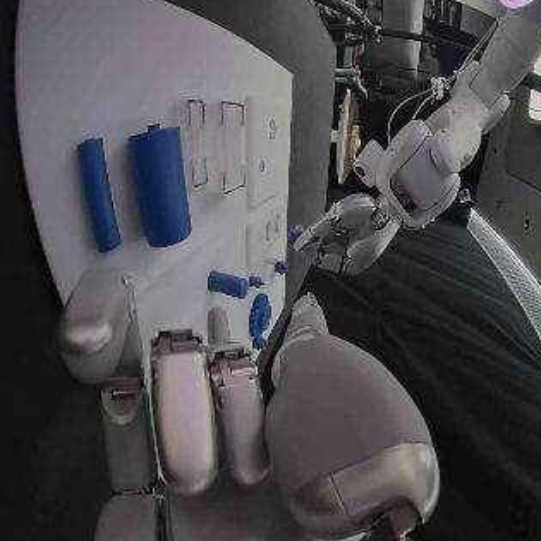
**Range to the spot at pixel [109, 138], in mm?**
Estimated at 112 millimetres.

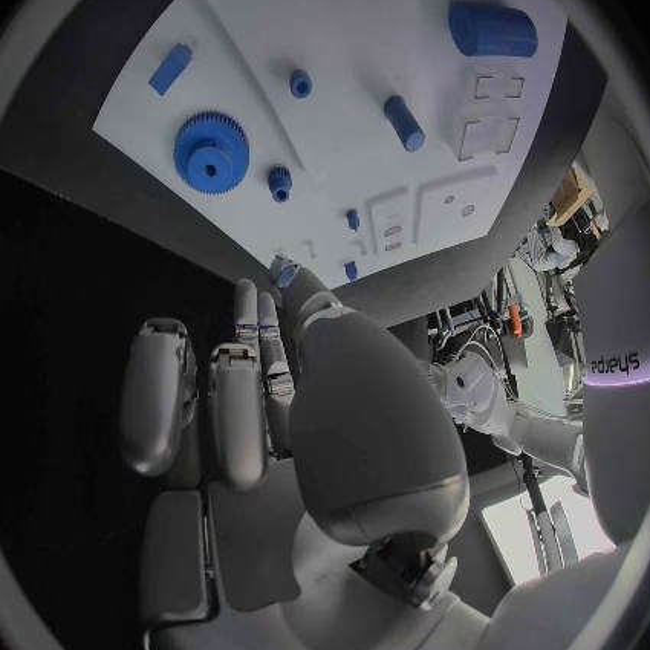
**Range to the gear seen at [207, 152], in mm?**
Estimated at 112 millimetres.

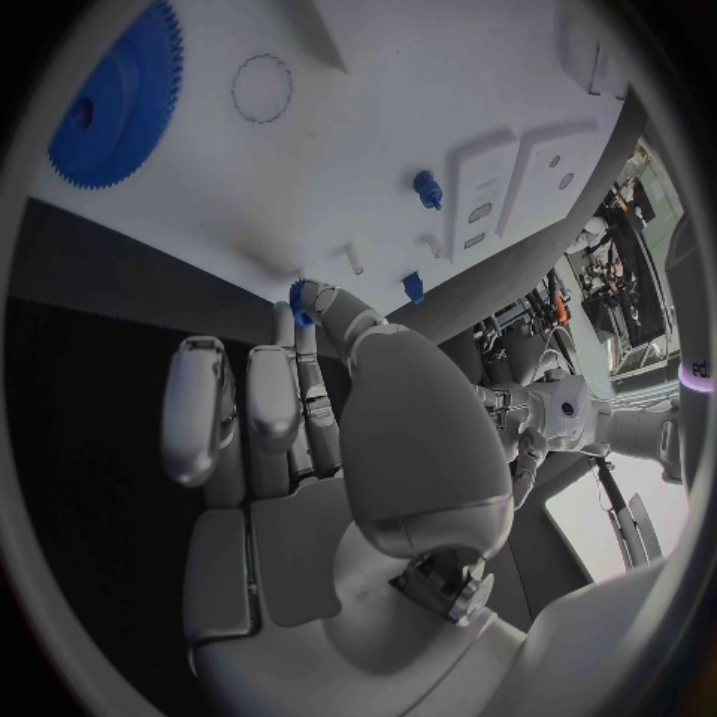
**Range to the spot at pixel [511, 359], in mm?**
Estimated at 1214 millimetres.

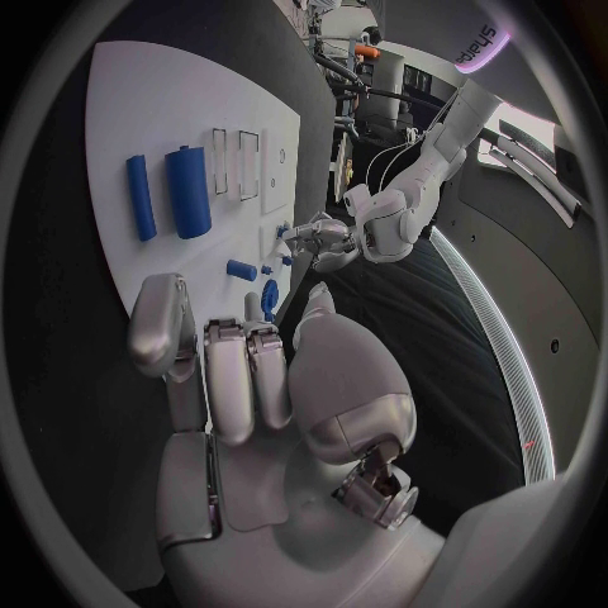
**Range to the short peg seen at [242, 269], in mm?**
Estimated at 190 millimetres.

